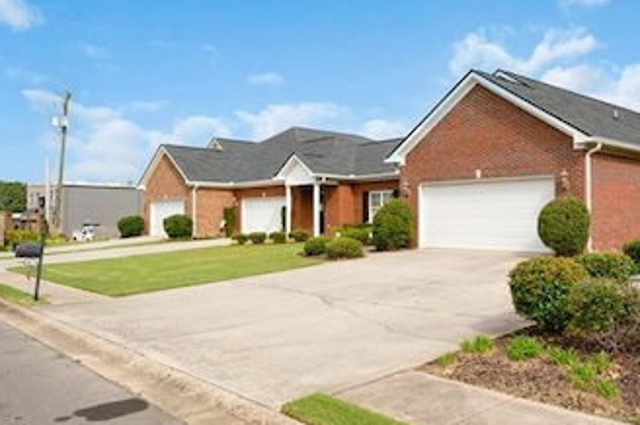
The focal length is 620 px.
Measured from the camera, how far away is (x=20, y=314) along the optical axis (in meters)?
12.0

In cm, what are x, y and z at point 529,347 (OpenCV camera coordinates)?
(233, 149, 687)

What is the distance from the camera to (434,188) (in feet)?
69.1

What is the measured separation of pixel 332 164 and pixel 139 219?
598 inches

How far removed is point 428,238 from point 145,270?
30.1ft

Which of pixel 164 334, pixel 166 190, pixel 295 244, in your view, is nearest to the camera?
pixel 164 334

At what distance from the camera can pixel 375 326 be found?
9325 millimetres

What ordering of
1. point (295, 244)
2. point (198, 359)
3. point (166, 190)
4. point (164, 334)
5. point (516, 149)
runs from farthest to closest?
1. point (166, 190)
2. point (295, 244)
3. point (516, 149)
4. point (164, 334)
5. point (198, 359)

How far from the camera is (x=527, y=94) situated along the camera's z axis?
62.5ft

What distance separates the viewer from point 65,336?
32.4ft

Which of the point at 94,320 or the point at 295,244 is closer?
the point at 94,320

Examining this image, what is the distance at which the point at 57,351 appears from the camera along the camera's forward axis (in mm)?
8804

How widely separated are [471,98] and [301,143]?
1391 cm

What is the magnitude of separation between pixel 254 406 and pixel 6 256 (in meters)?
25.6

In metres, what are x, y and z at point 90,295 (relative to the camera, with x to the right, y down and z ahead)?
(-4.96, 1.77, 13.84)

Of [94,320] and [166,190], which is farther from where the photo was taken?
[166,190]

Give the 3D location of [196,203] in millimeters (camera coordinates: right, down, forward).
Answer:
(-6678, -533, 33942)

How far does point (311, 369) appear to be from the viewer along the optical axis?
7.04 m

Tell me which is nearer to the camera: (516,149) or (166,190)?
(516,149)

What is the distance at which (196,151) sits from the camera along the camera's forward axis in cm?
3746

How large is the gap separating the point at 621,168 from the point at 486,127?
418 centimetres

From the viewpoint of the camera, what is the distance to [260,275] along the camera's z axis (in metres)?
15.9

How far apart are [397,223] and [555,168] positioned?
218 inches
